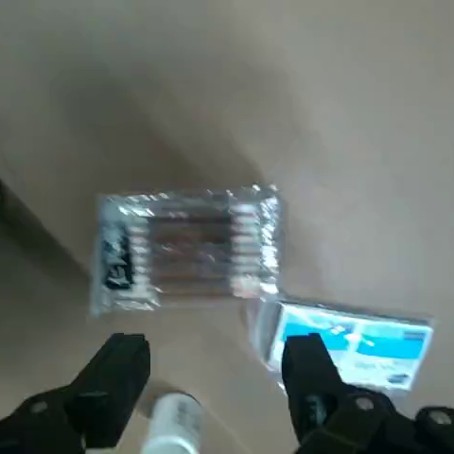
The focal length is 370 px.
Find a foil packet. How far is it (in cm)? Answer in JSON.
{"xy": [209, 243], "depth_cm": 21.9}
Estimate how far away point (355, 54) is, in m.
0.193
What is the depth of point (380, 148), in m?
0.207
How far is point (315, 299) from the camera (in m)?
0.231
